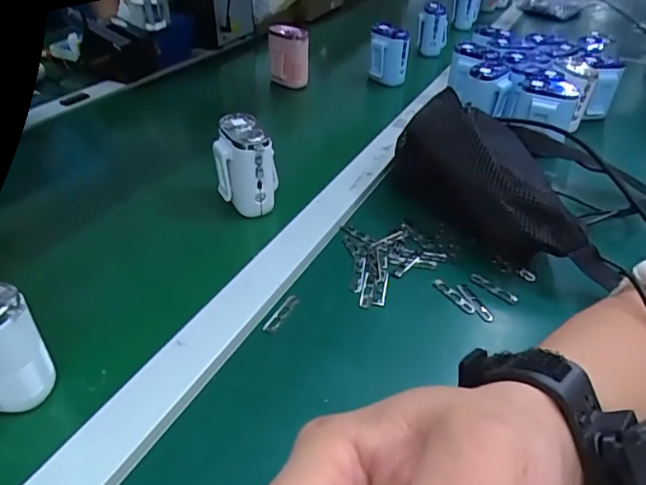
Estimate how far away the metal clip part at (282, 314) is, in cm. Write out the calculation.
Endpoints: (296, 296), (266, 332)
True size ≈ 3.7 cm
Apparent size = √((296 − 266)² + (332 − 296)²) = 47 px
Focal length ≈ 500 px
Depth = focal length × true size ÷ apparent size = 500 × 3.7 ÷ 47 = 39.4 cm
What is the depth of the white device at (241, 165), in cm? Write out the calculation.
Endpoints: (238, 112), (252, 218)
True size ≈ 10.6 cm
Apparent size = √((252 − 238)² + (218 − 112)²) = 107 px
Depth = focal length × true size ÷ apparent size = 500 × 10.6 ÷ 107 = 49.5 cm
